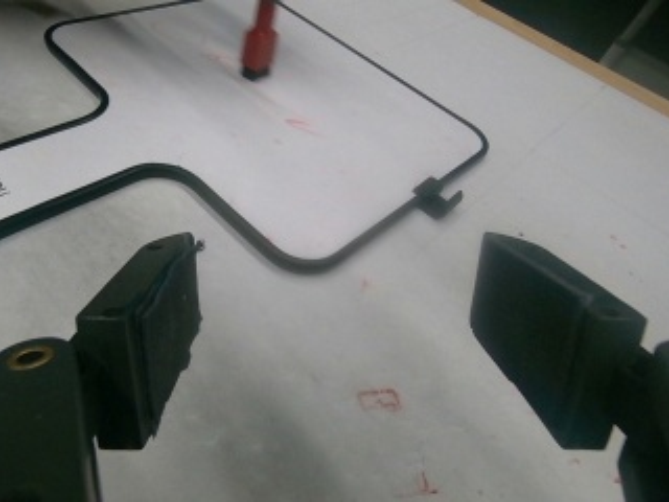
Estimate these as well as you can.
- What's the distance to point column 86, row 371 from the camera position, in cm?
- 6.7 centimeters.
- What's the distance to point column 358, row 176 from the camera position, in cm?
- 21.3 centimeters.
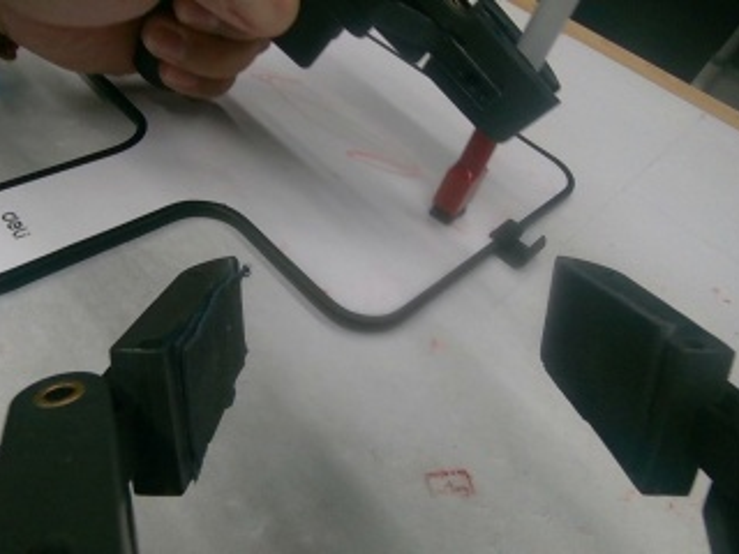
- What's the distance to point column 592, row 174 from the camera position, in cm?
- 26.7 centimeters.
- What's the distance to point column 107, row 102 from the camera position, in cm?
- 21.2 centimeters.
